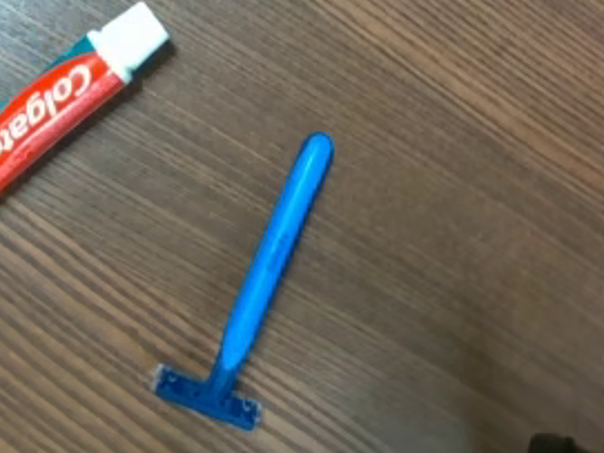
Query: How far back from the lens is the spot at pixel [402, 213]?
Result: around 28.2 centimeters
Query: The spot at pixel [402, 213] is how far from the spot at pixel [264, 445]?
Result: around 10.4 centimeters
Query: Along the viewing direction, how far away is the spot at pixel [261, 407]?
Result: around 28.4 centimeters
